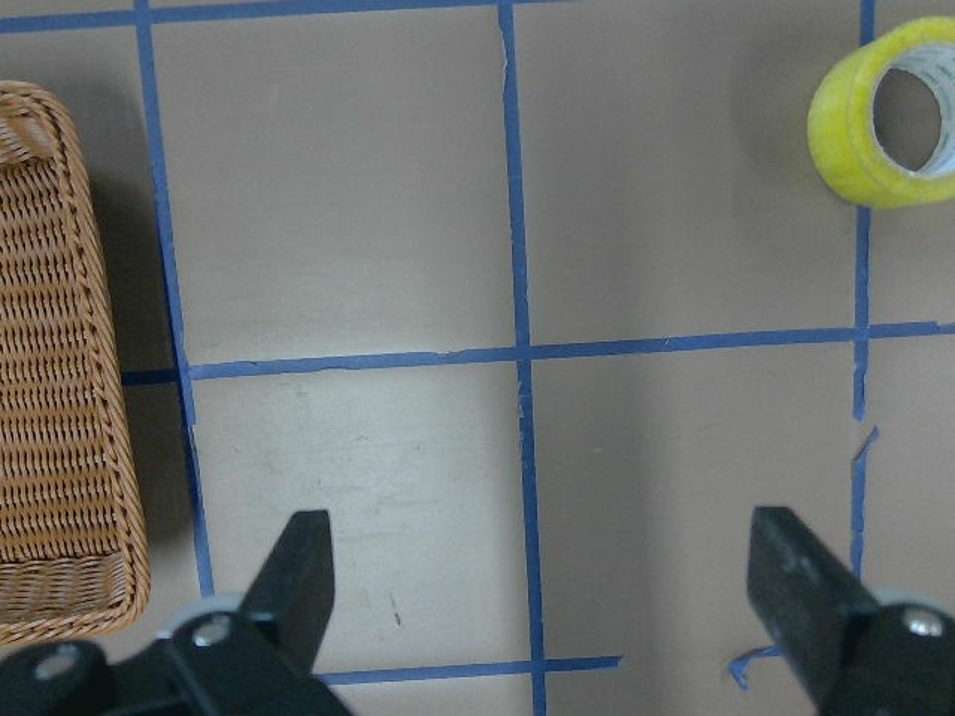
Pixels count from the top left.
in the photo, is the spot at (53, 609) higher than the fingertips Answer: No
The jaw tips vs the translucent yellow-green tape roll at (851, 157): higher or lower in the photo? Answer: Lower
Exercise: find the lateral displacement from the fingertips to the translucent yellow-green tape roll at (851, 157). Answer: Right 206 millimetres
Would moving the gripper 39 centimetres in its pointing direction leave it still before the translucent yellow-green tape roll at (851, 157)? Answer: No
